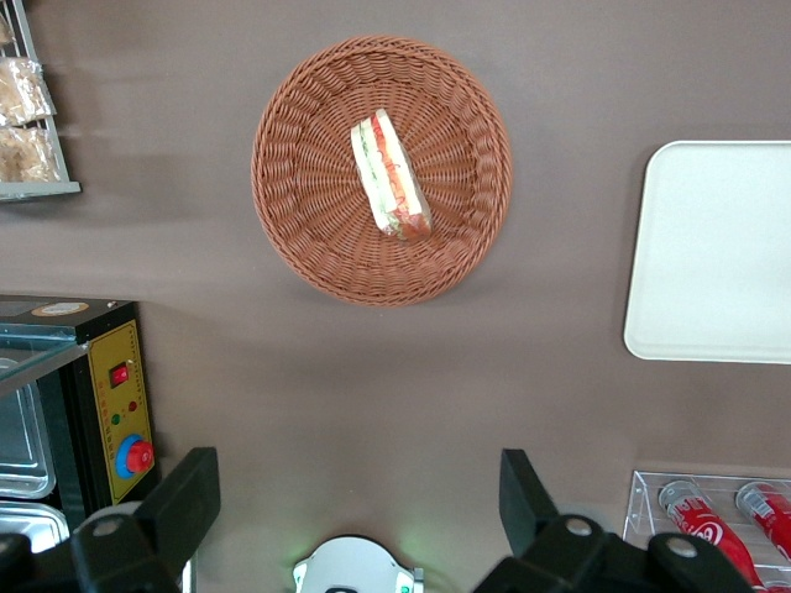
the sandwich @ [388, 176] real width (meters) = 0.053
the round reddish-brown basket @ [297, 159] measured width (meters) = 0.292
